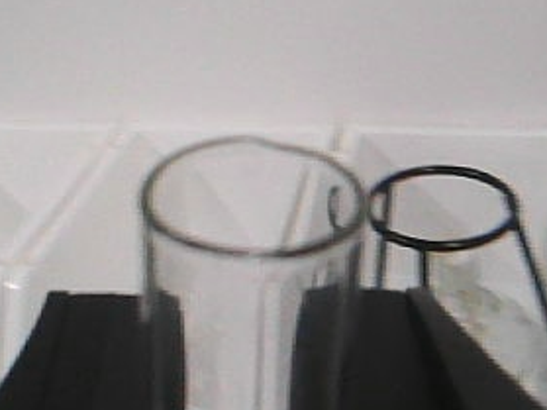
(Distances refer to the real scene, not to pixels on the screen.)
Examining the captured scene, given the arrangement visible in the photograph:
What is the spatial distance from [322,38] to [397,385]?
535 mm

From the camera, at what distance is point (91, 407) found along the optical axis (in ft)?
0.32

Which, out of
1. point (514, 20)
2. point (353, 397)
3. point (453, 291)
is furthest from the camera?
point (514, 20)

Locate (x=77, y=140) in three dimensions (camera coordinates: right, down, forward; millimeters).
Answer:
(-142, -46, 695)

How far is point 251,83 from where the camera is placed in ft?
2.13

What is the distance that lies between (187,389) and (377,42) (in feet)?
1.74

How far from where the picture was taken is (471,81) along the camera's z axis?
0.61m

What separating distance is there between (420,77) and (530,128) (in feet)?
0.25

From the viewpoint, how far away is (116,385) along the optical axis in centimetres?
9.9

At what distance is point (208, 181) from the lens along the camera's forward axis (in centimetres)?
11.6

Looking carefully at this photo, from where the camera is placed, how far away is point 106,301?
0.12 metres

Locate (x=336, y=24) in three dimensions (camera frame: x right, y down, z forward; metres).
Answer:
(0.040, -0.115, 0.613)

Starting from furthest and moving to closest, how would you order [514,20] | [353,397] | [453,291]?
[514,20]
[453,291]
[353,397]

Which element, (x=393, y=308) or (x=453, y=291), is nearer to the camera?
(x=393, y=308)

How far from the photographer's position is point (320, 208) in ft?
0.39

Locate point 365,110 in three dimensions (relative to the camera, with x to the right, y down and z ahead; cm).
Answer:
(6.1, -6.2, 64.1)

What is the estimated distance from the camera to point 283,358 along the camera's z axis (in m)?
0.10

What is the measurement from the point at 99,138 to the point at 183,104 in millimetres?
66

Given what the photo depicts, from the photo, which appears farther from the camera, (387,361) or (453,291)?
(453,291)

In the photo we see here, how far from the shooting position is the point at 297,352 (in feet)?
0.32

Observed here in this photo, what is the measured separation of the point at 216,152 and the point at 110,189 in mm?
519

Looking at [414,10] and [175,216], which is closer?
[175,216]

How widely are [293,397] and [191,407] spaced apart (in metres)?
0.01
